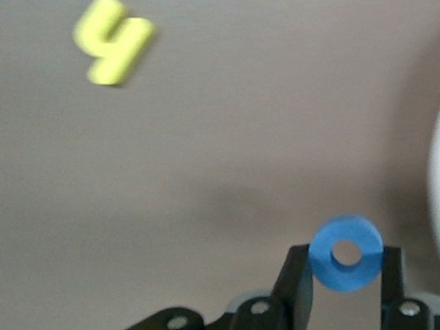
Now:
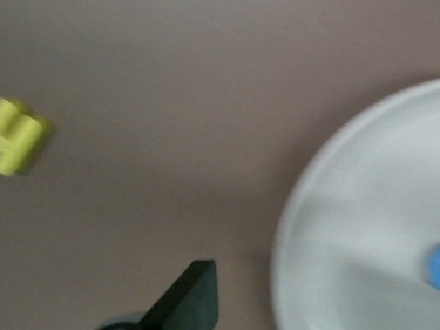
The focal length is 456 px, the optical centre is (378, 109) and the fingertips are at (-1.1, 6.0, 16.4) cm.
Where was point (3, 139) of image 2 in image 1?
[105, 43]
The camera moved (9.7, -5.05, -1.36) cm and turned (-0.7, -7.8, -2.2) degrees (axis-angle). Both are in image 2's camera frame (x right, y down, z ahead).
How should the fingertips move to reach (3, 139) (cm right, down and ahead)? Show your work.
In image 1: (105, 43)
Lens distortion: small
Corrected for the turn = (105, 43) rotated by (0.7, 7.8, 2.2) degrees = (186, 33)
Parallax in x = 186 − 3 = 183 px
Pixels from centre = 186 − 378 = -192 px
Depth = (focal length × move right − pixels from centre × move ahead) / parallax = (456 × 9.7 − (-192) × (-1.36)) / 183 = (4423.2 − 261.12) / 183 = 4162.08 / 183 = 22.7 cm
Right of the camera ≈ -18.9 cm
Down from the camera ≈ 1.5 cm
Offset = (right, down, depth) − fingertips = (-18.9, 1.5, 22.7) − (-1.1, 6.0, 16.4) = (-17.8, -4.5, 6.3) cm
Is that point where the fingertips would close? no
